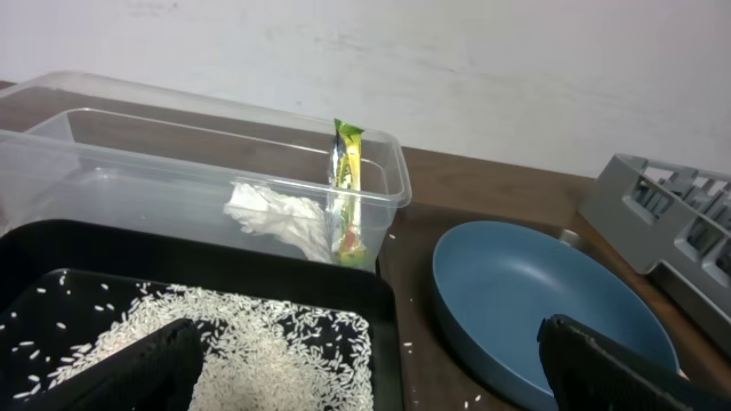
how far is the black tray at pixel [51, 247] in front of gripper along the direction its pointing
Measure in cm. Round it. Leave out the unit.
15
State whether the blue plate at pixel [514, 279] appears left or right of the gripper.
right
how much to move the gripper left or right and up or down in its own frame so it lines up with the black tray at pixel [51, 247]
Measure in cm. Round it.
23 to the left / 7 down
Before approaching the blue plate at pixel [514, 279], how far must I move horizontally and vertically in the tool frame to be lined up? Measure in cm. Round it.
15 to the right / 16 down
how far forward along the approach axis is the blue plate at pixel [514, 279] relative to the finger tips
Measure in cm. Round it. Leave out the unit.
24
